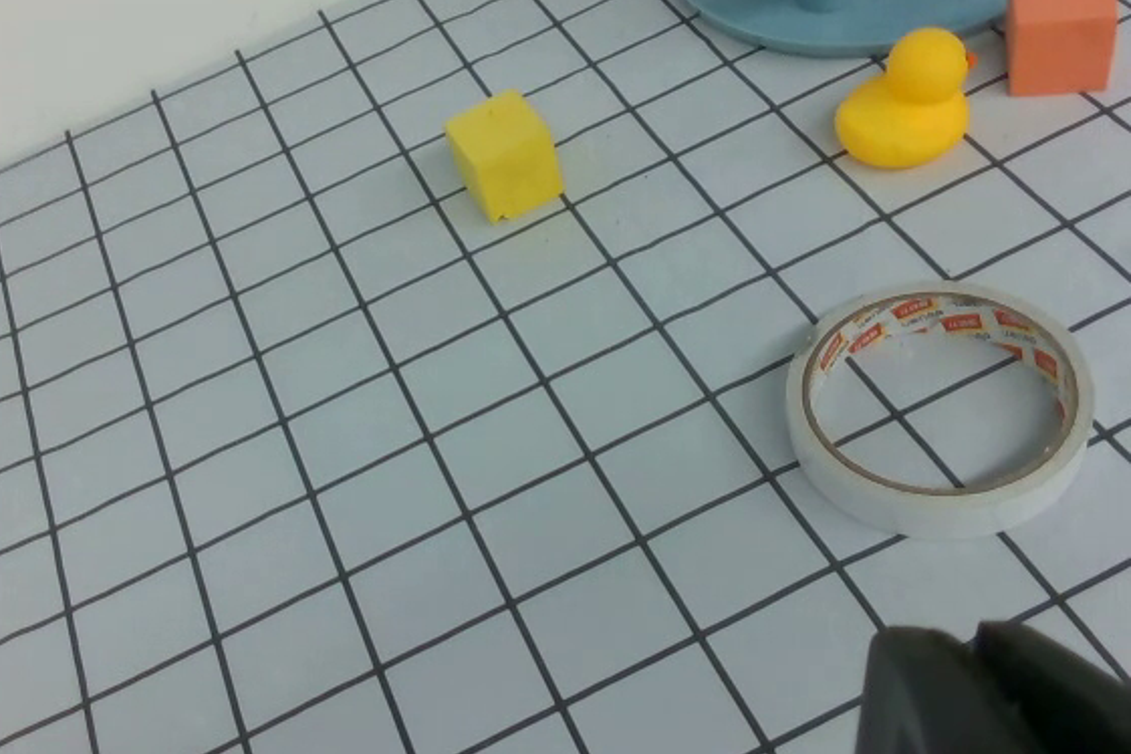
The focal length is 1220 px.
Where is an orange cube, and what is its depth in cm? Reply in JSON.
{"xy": [1061, 23], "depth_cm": 46.3}
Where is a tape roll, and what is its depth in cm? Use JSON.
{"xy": [962, 311], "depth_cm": 42.0}
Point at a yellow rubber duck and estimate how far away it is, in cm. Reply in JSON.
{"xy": [904, 117], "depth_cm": 46.5}
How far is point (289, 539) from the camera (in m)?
0.438
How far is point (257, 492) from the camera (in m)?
0.455
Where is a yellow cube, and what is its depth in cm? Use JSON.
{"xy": [500, 144], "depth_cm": 48.9}
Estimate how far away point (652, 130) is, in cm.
52.7
